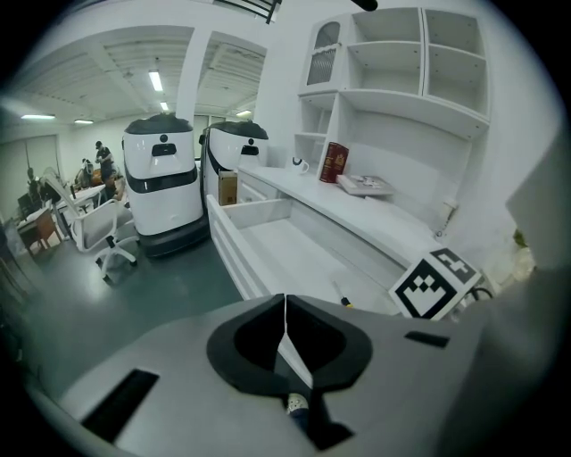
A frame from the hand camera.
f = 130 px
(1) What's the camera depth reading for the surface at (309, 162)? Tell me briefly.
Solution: It's 964 mm away.
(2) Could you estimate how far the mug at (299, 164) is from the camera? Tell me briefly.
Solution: About 699 mm from the camera.
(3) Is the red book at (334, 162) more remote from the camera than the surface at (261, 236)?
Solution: Yes.
